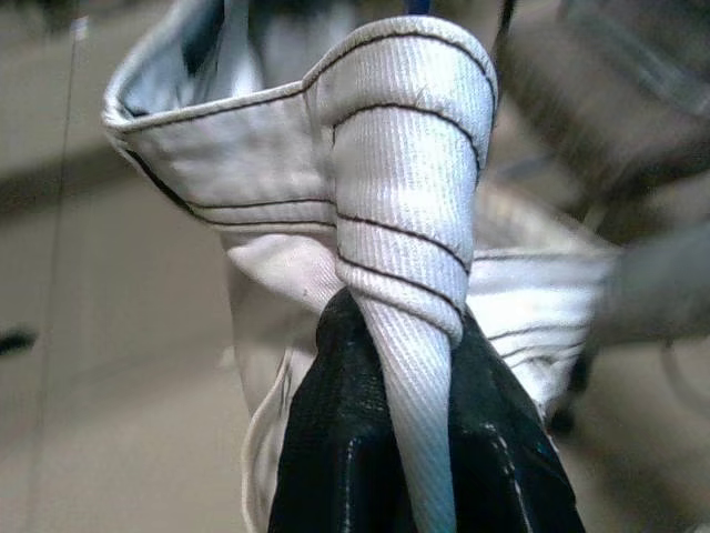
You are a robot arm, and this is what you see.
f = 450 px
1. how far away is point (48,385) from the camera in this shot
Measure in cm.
96.3 cm
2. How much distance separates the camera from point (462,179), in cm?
6.5 cm
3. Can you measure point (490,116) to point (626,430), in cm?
100.2 cm
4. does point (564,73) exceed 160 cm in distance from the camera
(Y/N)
N
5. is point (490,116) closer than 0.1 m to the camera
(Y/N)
Y
